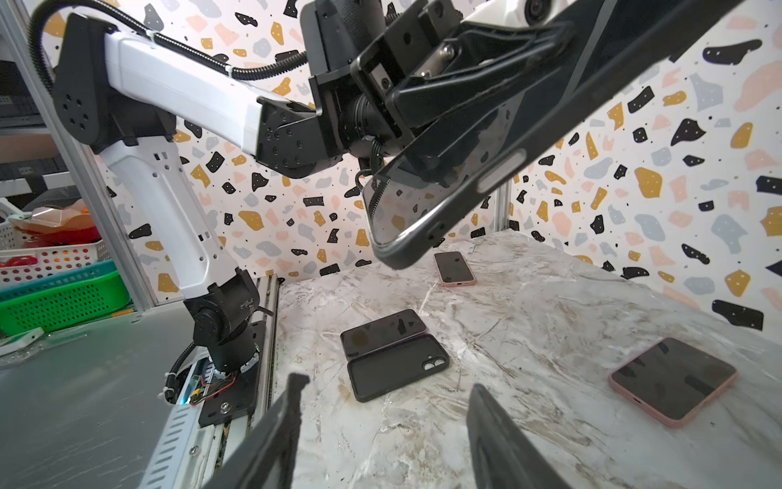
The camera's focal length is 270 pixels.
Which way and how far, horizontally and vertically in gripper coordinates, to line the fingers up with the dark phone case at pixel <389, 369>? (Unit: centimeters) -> right 1.0 centimeters, then down 26.2 centimeters
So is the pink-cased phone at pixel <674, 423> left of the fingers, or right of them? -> right
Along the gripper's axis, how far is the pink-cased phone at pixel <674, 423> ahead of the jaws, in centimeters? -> 12.4 centimeters
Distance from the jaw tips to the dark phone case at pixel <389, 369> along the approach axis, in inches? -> 9.0 inches
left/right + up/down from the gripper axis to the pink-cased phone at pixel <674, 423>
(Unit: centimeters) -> right 32.8 centimeters, then down 22.2 centimeters
